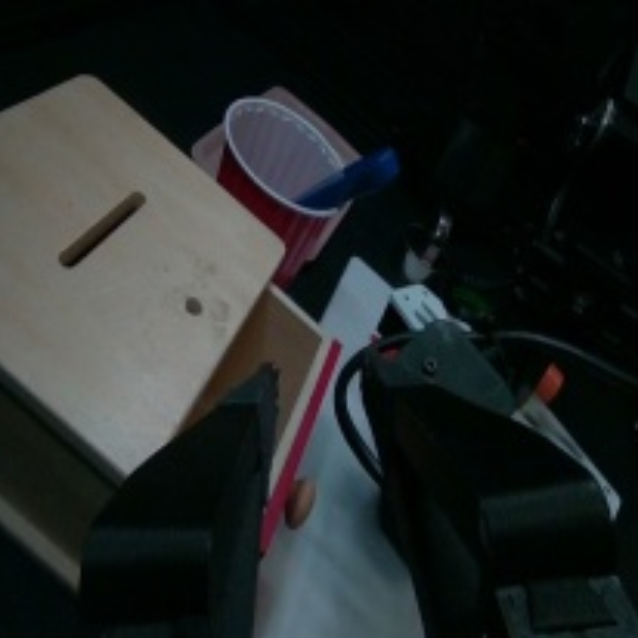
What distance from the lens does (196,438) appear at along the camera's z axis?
9.8 centimetres

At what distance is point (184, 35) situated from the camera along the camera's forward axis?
0.572 metres

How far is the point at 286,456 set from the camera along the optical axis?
22.5cm

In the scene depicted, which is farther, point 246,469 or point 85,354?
point 85,354

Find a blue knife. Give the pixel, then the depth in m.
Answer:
(357, 178), 0.308 m

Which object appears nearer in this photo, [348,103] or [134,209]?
[134,209]

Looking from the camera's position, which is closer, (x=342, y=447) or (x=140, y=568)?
(x=140, y=568)

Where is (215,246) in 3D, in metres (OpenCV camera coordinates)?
(-0.056, -0.029, 0.255)

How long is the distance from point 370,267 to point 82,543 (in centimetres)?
34.7

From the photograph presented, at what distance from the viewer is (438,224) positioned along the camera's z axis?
49.0cm

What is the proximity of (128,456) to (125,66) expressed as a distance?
40.9 centimetres

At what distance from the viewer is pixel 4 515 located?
237 mm

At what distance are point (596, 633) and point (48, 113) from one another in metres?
0.280

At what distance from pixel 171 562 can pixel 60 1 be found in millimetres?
528

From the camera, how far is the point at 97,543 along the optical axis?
2.78 inches

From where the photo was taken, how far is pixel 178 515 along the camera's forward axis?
0.244ft

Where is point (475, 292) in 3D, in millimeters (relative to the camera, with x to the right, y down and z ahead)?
(187, -24, 574)

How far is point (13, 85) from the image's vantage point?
15.67 inches
